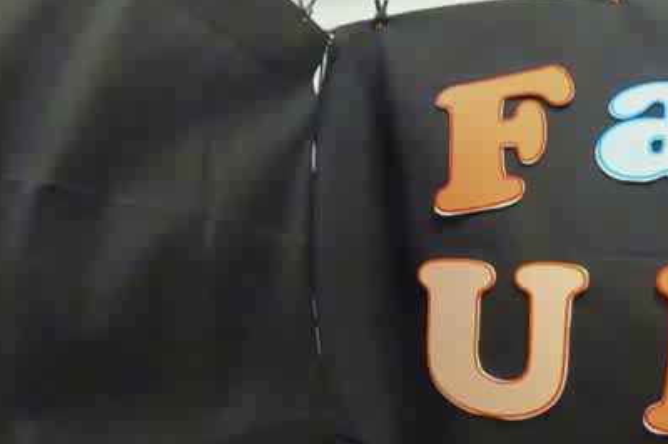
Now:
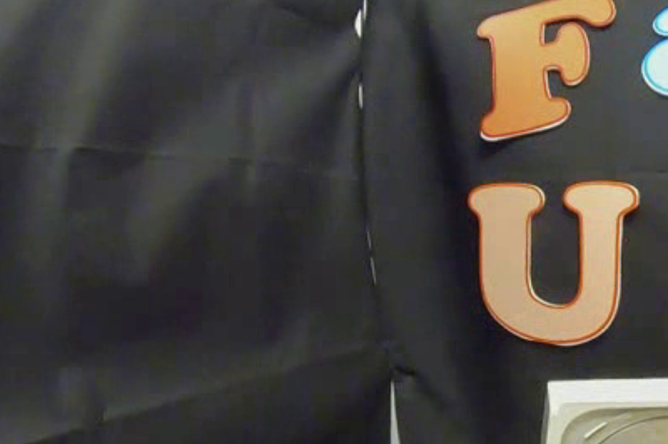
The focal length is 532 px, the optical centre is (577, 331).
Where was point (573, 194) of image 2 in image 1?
[524, 274]
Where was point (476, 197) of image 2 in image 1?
[427, 271]
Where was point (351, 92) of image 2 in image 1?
[305, 154]
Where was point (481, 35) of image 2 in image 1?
[441, 105]
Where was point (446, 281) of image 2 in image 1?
[392, 350]
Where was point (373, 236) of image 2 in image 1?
[318, 301]
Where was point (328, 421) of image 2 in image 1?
out of view
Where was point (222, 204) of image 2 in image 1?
[181, 259]
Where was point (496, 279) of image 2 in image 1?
[444, 354]
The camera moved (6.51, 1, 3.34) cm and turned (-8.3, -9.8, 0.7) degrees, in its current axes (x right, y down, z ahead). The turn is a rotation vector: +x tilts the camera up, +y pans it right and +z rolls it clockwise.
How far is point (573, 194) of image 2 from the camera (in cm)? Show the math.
Same point in image 1: (524, 274)
Lens distortion: too large to triangulate
Depth by eye ≈ 85.2 cm
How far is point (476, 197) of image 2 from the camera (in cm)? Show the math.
Same point in image 1: (427, 271)
Lens distortion: too large to triangulate
Depth by eye ≈ 93.8 cm
